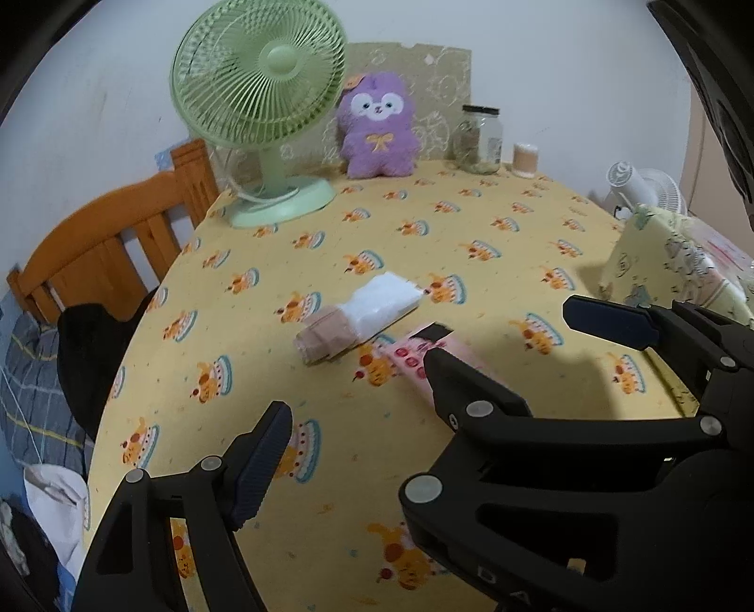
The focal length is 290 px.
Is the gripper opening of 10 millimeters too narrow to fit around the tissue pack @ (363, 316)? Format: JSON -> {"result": true}
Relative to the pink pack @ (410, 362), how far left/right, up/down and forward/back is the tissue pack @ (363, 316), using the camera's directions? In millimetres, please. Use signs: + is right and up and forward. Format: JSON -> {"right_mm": -29, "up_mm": 28, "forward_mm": 16}
